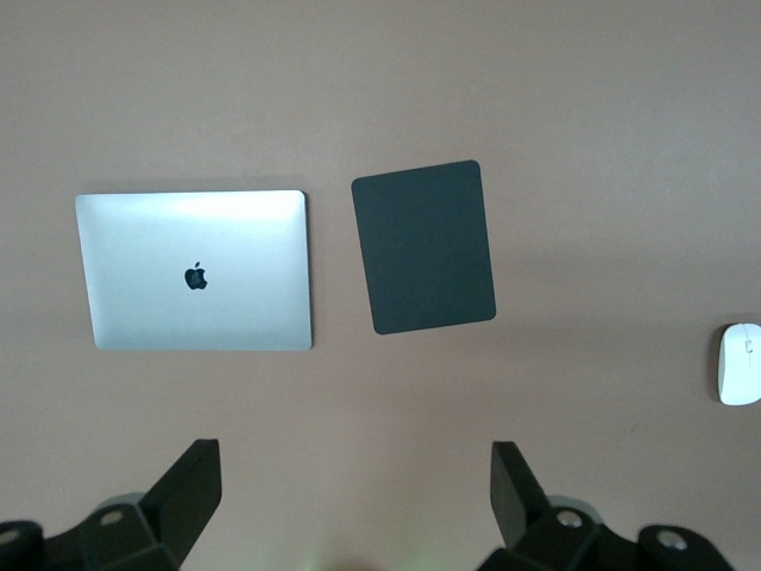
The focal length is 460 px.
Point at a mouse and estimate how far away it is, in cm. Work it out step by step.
Location: (740, 365)
Edges: (739, 322), (739, 406)
Size in the image = 406 - 322 = 84 px
Real size ~ 11.5 cm
Distance = focal length * real size / size in the image = 460 * 11.5 / 84 = 63.0 cm
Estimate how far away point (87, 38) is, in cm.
56.5
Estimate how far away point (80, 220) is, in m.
0.601
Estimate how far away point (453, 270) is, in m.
0.600
